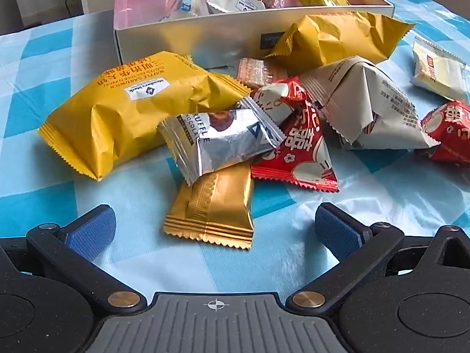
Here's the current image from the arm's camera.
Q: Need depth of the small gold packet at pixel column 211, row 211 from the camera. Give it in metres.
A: 0.145 metres
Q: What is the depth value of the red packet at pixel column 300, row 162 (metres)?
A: 0.162 metres
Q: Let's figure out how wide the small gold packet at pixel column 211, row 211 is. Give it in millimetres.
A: 35 millimetres
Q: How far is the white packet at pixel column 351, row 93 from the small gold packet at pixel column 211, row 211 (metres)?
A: 0.095 metres
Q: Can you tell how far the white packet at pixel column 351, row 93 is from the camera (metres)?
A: 0.157 metres
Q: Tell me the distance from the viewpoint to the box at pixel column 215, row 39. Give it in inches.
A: 9.1 inches
